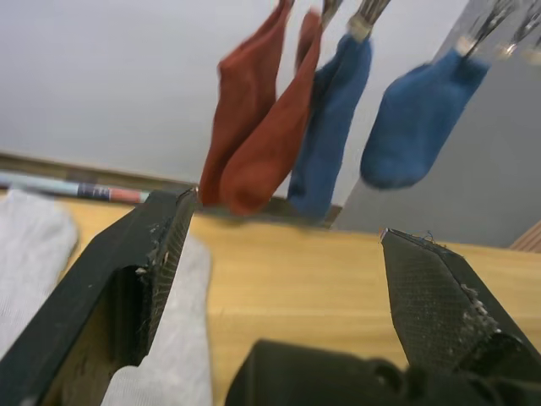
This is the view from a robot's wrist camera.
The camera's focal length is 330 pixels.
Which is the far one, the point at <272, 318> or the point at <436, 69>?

point at <436, 69>

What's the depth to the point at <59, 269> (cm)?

23.8

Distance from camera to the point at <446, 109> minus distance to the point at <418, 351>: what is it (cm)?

23.8

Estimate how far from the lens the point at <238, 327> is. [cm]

23.7

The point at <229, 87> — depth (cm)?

23.8

